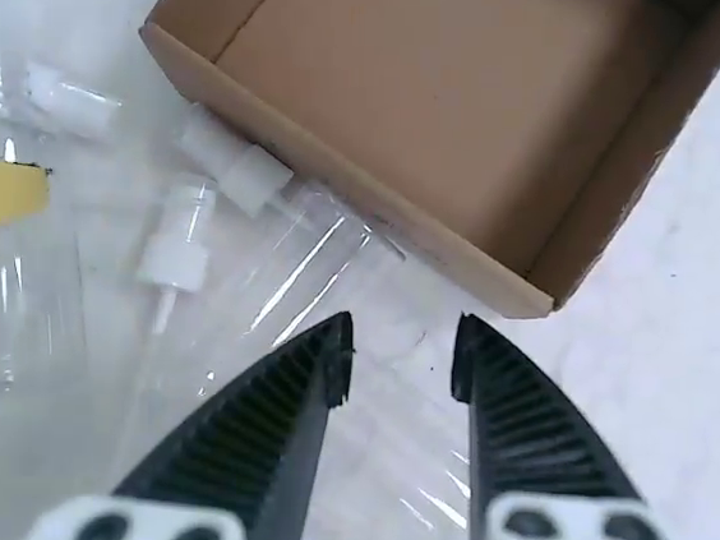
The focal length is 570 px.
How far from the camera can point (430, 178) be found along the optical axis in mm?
231

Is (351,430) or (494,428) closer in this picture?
(494,428)

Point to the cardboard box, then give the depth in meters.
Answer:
(446, 109), 0.236 meters

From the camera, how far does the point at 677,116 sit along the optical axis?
0.611 ft

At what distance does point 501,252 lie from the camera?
228 millimetres

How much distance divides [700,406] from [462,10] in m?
0.188

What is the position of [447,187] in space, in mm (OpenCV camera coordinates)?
(35, -34, 231)

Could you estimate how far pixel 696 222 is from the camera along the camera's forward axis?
233 millimetres

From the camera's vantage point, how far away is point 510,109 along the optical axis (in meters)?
0.236

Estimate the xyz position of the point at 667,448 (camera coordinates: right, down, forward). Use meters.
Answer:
(0.120, 0.070, 0.220)

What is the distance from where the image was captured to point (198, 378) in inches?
8.65

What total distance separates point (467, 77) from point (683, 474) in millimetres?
180

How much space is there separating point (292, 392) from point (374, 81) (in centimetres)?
16.2

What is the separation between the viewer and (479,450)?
0.310 feet

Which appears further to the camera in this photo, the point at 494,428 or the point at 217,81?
the point at 217,81

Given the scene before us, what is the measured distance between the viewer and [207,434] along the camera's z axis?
3.85 inches

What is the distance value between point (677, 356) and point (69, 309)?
236 mm
